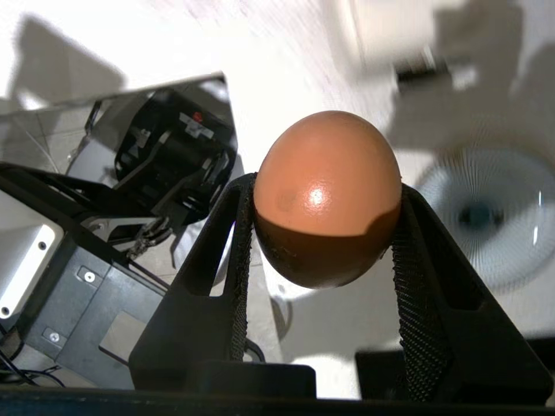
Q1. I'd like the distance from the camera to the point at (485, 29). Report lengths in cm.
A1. About 38.8cm.

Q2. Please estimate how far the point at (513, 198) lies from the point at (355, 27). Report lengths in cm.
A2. About 26.4cm.

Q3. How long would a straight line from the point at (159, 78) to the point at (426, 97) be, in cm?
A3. About 31.1cm.

